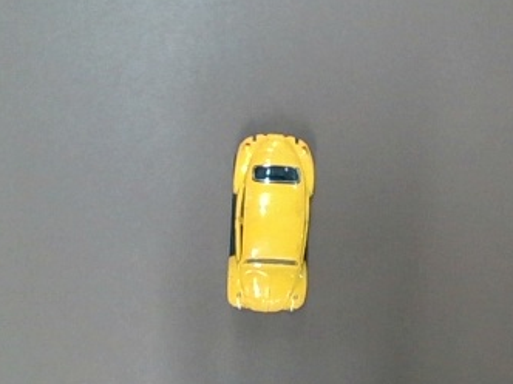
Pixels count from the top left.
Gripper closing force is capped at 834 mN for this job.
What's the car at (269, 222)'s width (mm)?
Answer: 44
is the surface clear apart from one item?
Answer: Yes, there's just one item on it.
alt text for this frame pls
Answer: A small yellow toy car seen from above on a plain grey surface.
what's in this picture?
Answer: It's a top-down view of a yellow toy car with rounded fenders and a dark window, sitting on a bare grey surface.
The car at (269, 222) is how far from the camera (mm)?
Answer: 340
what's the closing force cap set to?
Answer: 834 mN
